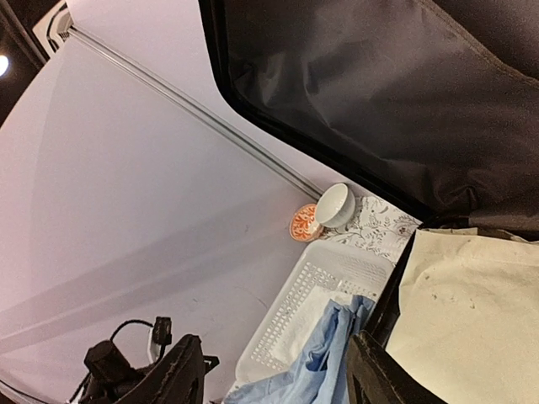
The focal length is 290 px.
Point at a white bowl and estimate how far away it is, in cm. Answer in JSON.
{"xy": [335, 206], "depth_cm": 68.9}
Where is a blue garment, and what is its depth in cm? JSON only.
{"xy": [315, 379], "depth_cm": 30.3}
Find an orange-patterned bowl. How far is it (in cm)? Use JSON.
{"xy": [306, 229], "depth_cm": 83.2}
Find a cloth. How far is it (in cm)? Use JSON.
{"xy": [292, 340], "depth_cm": 53.6}
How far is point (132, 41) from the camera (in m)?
0.56
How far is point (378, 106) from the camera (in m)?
0.30
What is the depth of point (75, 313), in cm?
60.6
